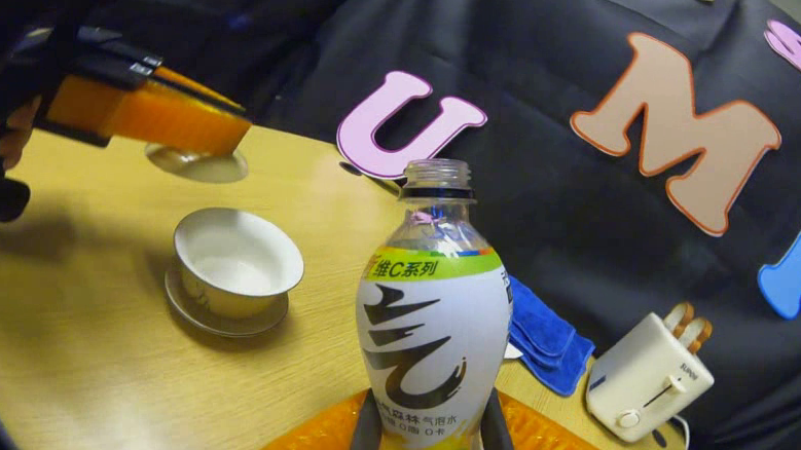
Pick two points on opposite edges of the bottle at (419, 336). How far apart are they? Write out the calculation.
Physical span ≈ 4.8 cm
Endpoints: (359, 336), (507, 336)
Span in the image = 507 - 359 = 148 px
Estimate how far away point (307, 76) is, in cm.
70.6
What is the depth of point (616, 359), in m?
0.43
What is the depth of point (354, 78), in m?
0.69
